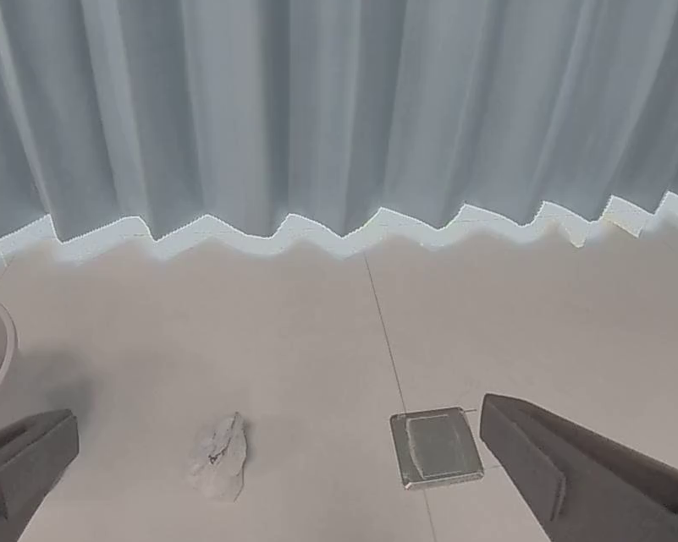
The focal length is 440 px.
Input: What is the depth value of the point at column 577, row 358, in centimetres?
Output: It's about 74.0 cm away.
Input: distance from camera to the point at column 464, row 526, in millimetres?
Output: I'd say 544 mm.
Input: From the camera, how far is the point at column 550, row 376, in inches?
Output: 28.2 in from the camera.
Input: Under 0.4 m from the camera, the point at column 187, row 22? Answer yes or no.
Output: No
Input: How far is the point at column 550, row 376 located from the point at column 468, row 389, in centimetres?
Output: The distance is about 15.1 cm.
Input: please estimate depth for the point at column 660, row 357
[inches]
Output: I'd estimate 29.0 in.
